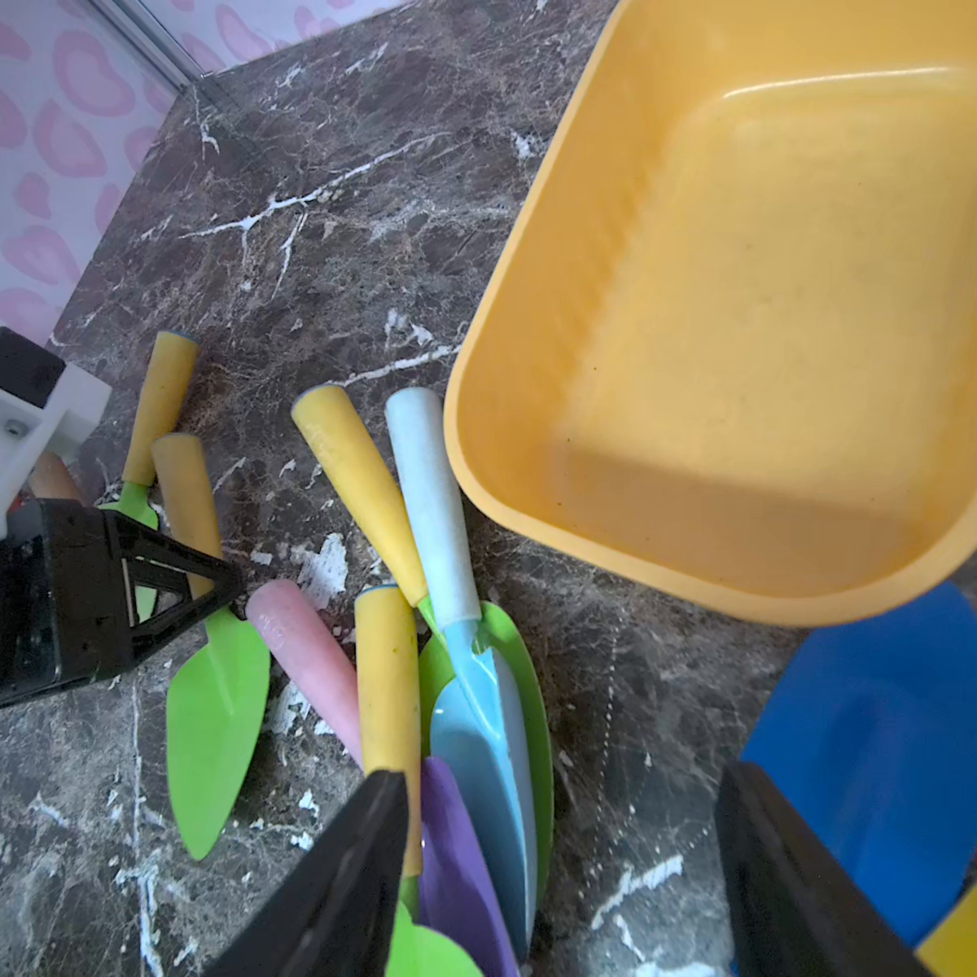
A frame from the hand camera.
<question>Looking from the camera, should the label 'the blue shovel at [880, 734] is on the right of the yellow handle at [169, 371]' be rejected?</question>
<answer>no</answer>
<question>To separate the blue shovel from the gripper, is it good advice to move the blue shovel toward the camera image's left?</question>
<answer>no</answer>
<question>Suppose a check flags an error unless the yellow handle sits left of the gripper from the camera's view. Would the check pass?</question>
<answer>yes</answer>
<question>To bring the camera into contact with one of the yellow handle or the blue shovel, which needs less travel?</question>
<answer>the blue shovel</answer>
